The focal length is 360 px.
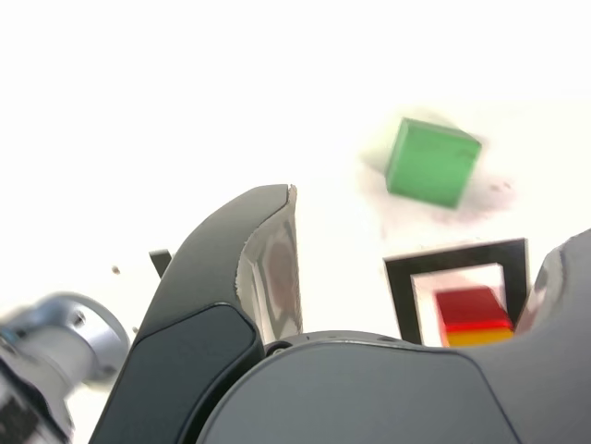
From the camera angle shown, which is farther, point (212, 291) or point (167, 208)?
point (167, 208)

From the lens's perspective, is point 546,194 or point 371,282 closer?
point 546,194

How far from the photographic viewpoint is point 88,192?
29.5 cm

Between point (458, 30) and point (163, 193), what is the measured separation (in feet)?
0.75

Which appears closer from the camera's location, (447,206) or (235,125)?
(447,206)

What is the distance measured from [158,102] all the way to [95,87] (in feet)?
0.16

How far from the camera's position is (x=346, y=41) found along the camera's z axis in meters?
0.22

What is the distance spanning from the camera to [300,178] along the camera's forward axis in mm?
258

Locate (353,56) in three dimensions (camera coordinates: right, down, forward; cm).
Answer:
(3.7, -10.2, 22.1)

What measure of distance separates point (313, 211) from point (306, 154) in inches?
1.68

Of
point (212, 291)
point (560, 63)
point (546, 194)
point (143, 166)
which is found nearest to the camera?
point (212, 291)

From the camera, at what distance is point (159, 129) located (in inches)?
10.33

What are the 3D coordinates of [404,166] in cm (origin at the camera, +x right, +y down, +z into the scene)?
(6.4, -3.2, 20.7)

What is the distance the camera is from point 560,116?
0.699 ft

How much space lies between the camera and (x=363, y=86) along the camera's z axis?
0.744 feet

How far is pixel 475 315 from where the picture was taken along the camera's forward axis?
0.24 metres

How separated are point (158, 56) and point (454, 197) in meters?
0.21

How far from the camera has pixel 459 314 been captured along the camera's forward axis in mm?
246

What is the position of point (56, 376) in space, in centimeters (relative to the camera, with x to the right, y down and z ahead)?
(-20.3, 13.2, 30.6)

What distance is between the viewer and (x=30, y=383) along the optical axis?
28.2 centimetres

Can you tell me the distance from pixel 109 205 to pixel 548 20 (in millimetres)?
323

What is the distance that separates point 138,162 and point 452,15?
9.15 inches

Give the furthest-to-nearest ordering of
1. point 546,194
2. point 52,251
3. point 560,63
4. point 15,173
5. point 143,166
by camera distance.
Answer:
1. point 52,251
2. point 15,173
3. point 143,166
4. point 546,194
5. point 560,63
